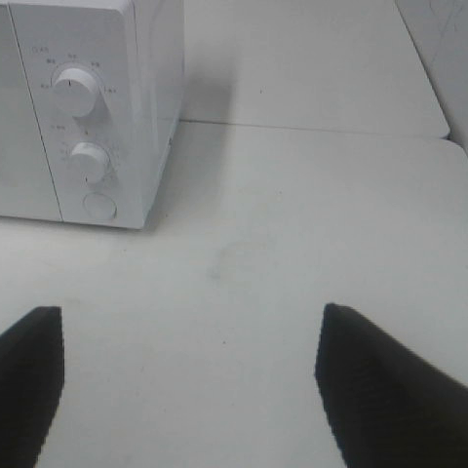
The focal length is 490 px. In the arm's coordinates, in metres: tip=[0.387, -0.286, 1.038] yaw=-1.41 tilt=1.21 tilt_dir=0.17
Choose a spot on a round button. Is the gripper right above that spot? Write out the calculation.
Round button: pixel (75, 87)
Spot straight below the gripper: below the image
Error right in the image ≈ -0.089 m
Error up in the image ≈ 0.303 m
Image right, in the arm's axes = (cos(yaw), sin(yaw)) = (cos(-1.41), sin(-1.41)) = (0.160, -0.987)
Image up, in the arm's axes = (-sin(yaw), cos(yaw)) = (0.987, 0.160)
Move = error right * image right + error up * image up = -0.089 * (0.160, -0.987) + 0.303 * (0.987, 0.160) = (0.285, 0.136) m
Target = tip + move = (0.387, -0.286) + (0.285, 0.136) = (0.672, -0.150) m
Distance to move = sqrt(0.285^2 + 0.136^2) = 0.316 m
Lined up (within 0.02 m)? 0.316 >= 0.02, so no
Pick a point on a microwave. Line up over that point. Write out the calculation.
Microwave: pixel (34, 109)
Spot straight below the gripper: below the image
Error right in the image ≈ -0.134 m
Error up in the image ≈ 0.327 m
Image right, in the arm's axes = (cos(yaw), sin(yaw)) = (cos(-1.41), sin(-1.41)) = (0.160, -0.987)
Image up, in the arm's axes = (-sin(yaw), cos(yaw)) = (0.987, 0.160)
Move = error right * image right + error up * image up = -0.134 * (0.160, -0.987) + 0.327 * (0.987, 0.160) = (0.301, 0.185) m
Target = tip + move = (0.387, -0.286) + (0.301, 0.185) = (0.688, -0.101) m
Distance to move = sqrt(0.301^2 + 0.185^2) = 0.353 m
Lined up before the move (within 0.02 m)? 0.353 >= 0.02, so no
